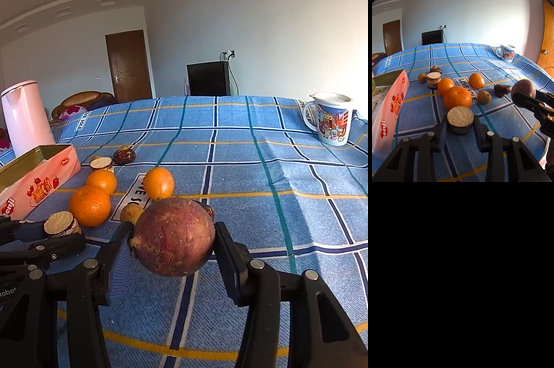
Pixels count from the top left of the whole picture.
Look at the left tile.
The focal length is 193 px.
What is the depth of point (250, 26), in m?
1.09
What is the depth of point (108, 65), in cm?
361.1
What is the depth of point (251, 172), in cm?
23.5
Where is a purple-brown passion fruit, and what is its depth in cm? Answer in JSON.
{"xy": [175, 236], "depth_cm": 9.2}
